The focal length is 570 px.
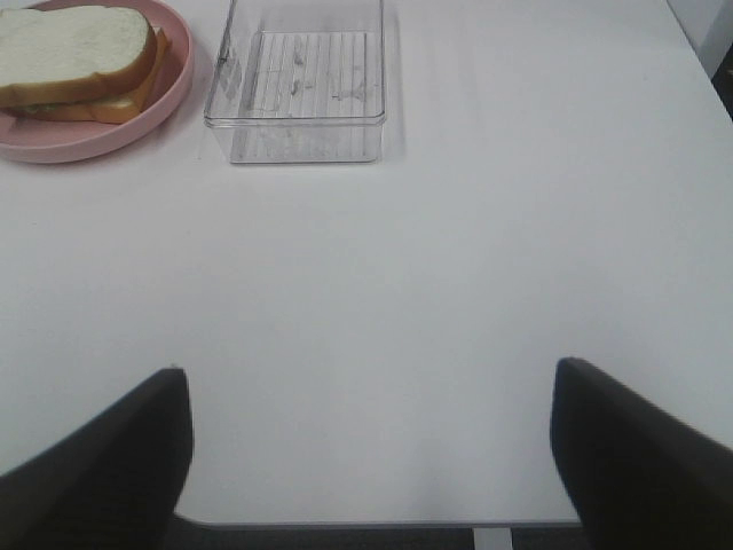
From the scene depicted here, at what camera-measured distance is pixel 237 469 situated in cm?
31.8

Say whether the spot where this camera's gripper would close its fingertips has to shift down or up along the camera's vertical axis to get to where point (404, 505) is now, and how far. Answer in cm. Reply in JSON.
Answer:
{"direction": "down", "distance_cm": 10.3}

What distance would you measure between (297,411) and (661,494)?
0.27m

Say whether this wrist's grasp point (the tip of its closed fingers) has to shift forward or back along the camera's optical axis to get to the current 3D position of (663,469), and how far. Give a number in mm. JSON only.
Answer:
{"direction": "back", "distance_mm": 39}

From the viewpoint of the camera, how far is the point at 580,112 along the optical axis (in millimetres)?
473

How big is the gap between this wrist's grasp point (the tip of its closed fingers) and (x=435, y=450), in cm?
21.9

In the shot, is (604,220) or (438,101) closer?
(604,220)

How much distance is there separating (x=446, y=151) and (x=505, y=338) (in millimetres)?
165

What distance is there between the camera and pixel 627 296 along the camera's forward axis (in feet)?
1.23

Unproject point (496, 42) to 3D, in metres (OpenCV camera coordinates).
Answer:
(0.119, -0.193, 0.528)

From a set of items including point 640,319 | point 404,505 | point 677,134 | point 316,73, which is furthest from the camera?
point 316,73

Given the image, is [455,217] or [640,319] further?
[455,217]

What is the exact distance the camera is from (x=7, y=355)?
35.9cm

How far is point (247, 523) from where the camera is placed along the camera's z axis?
0.994 ft

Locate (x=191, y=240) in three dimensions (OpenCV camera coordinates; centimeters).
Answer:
(-12.4, -0.9, 40.8)

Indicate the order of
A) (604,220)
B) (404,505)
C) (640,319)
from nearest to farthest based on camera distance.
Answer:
(404,505), (640,319), (604,220)

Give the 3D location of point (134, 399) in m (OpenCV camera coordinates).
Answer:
(-0.040, 0.025, 0.101)

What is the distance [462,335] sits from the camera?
36.0 cm

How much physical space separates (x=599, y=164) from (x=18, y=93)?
44.5cm

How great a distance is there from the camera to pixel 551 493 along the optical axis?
308mm

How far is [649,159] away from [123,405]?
0.44 meters

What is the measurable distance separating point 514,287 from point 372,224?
10.8 centimetres

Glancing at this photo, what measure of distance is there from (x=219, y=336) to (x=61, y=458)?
287 mm

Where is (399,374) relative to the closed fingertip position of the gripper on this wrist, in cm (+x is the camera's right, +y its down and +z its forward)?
(2.0, 4.2, 22.6)

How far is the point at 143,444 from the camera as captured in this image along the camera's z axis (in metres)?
0.10

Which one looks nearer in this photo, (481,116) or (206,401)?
(206,401)

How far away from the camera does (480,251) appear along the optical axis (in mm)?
397
